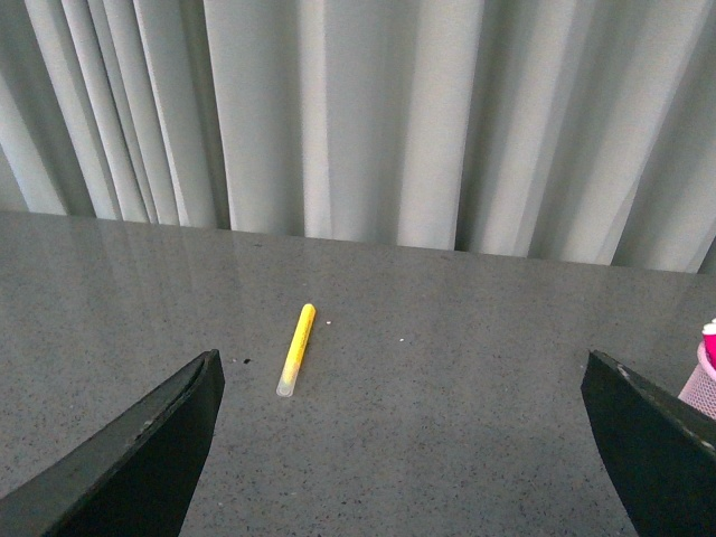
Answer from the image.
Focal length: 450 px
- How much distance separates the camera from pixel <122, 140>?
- ~64 cm
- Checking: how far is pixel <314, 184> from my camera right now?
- ~65 cm
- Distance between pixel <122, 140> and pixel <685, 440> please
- ~72 cm
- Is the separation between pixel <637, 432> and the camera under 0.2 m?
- yes
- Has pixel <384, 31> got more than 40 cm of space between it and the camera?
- yes
